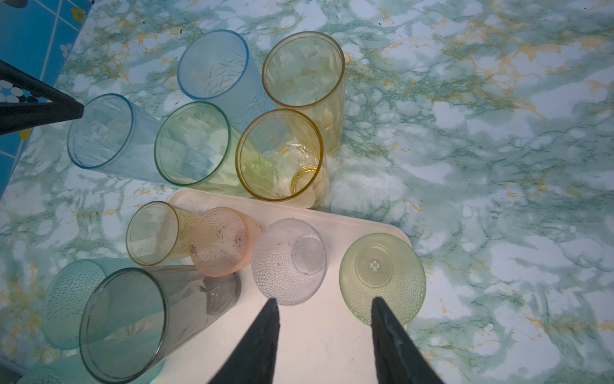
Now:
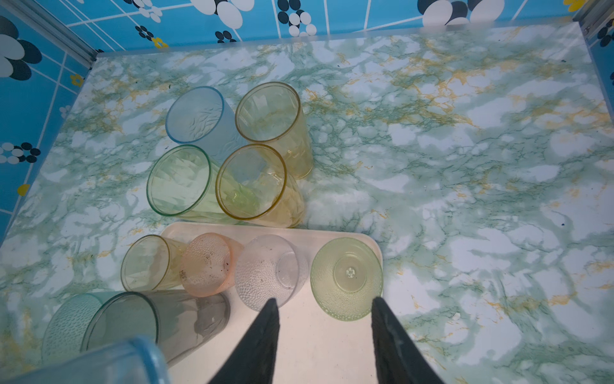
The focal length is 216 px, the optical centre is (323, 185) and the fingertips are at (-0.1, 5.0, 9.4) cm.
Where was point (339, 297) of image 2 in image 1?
[360, 290]
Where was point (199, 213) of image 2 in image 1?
[214, 186]
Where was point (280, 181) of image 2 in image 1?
[306, 156]
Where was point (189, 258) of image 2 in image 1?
[200, 232]
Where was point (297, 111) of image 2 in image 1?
[340, 73]
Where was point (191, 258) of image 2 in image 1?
[202, 231]
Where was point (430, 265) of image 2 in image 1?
[465, 269]
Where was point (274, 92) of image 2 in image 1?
[311, 45]
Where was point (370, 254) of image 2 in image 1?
[401, 249]
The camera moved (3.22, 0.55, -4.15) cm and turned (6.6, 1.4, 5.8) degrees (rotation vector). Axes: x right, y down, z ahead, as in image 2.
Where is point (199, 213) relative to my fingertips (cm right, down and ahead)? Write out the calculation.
Match in image 1: (214, 186)
Lens distortion: small, but non-square pixels can throw off triangulation
Depth ~ 25.6 cm
Right of the camera ~ -14.9 cm
Down from the camera ~ 3.1 cm
Offset = (right, down, depth) - fingertips = (-14.9, 3.1, 25.6) - (-0.1, 5.0, 9.4) = (-14.8, -1.9, 16.2) cm
Between the fingers? no
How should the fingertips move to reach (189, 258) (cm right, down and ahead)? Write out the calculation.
Match in image 1: (200, 232)
Lens distortion: small, but non-square pixels can throw off triangulation
Depth ~ 28.4 cm
Right of the camera ~ -17.8 cm
Down from the camera ~ 9.1 cm
Offset = (right, down, depth) - fingertips = (-17.8, 9.1, 28.4) - (-0.1, 5.0, 9.4) = (-17.7, 4.1, 19.0) cm
Between the fingers? no
